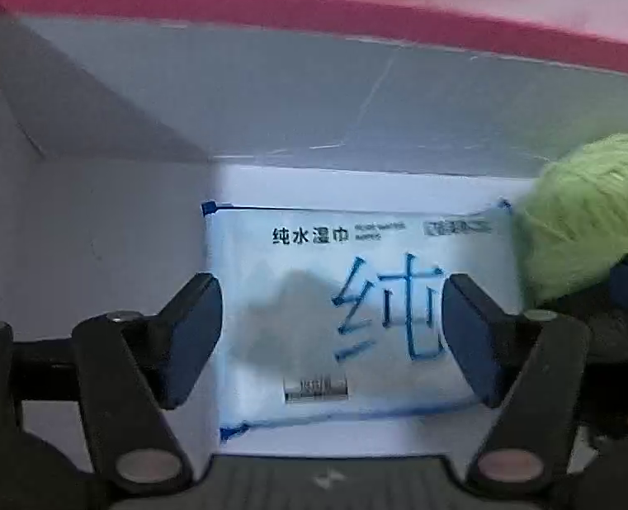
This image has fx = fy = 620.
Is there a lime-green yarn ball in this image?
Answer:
Yes.
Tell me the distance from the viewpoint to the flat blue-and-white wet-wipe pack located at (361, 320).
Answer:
8.5 inches.
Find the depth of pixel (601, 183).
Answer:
7.6 inches.
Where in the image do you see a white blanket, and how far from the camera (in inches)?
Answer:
Can't see any white blanket.
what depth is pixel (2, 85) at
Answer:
7.0 inches.
